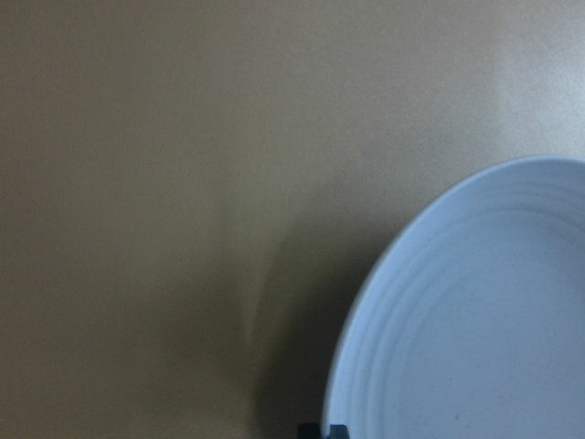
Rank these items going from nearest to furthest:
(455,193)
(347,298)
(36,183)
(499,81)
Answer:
(36,183) < (455,193) < (347,298) < (499,81)

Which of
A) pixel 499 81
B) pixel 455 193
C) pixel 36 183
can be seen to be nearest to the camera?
pixel 36 183

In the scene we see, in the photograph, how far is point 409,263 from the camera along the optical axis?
16.9cm

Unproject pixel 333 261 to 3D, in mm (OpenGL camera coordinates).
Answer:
(18, -17, -187)

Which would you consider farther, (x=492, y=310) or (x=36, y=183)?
(x=492, y=310)

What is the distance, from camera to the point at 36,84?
14.8 cm

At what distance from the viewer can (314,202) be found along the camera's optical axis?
0.186 metres

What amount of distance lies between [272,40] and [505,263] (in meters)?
0.143

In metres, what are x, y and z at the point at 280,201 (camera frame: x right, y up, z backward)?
(-0.005, 0.009, -0.179)

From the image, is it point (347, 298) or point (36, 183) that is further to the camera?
point (347, 298)

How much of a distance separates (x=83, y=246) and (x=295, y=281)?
0.270 ft

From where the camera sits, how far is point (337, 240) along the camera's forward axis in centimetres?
18.8

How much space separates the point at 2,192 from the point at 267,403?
4.88 inches

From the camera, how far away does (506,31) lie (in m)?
0.238

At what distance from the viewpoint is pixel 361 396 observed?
6.59 inches

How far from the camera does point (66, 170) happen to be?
150 mm

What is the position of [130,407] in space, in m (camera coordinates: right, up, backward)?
(-0.058, -0.066, -0.152)

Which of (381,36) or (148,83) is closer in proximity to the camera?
(148,83)

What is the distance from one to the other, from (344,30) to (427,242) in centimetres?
10.5

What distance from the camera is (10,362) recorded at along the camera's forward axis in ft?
0.458

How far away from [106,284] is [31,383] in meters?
0.039

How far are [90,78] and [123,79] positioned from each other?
0.012 m

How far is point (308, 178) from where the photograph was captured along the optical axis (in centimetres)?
18.5
